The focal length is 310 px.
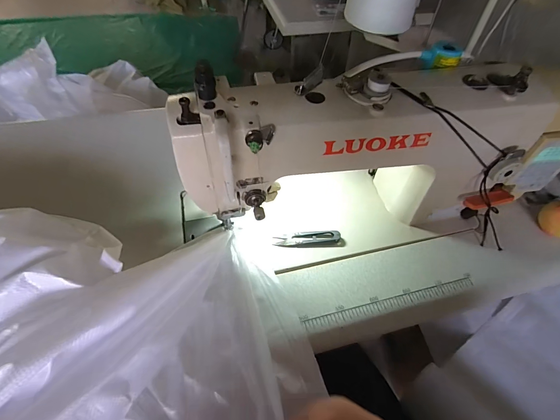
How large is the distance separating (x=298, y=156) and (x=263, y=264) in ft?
0.60

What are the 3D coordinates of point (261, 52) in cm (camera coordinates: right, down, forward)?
(-13.6, -117.5, 235.4)

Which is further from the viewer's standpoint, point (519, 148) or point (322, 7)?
point (322, 7)

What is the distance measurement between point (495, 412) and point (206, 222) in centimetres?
60.5

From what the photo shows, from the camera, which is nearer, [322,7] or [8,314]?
[8,314]

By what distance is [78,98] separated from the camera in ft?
3.65

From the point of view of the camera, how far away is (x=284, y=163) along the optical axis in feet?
1.12

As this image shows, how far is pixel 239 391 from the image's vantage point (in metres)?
0.36

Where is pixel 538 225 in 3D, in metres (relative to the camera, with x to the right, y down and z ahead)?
(0.444, 0.027, 0.513)

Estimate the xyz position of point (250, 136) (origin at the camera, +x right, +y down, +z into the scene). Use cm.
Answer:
(-2.7, -6.9, 29.6)

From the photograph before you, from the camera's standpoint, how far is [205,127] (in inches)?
11.73

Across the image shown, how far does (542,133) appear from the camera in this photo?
38.6cm

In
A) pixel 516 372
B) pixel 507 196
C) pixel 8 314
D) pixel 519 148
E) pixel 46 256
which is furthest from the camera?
pixel 516 372

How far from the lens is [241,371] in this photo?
0.37 meters

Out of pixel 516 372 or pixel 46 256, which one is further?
pixel 516 372

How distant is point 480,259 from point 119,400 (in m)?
0.53

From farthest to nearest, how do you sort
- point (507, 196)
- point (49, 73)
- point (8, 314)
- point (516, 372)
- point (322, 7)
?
point (49, 73)
point (322, 7)
point (516, 372)
point (507, 196)
point (8, 314)

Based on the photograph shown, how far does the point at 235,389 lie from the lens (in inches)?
14.11

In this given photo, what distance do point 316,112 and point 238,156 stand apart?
0.09 meters

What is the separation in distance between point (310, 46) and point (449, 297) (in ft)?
6.23

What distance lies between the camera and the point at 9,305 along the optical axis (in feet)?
1.00

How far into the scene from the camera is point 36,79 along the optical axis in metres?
1.17
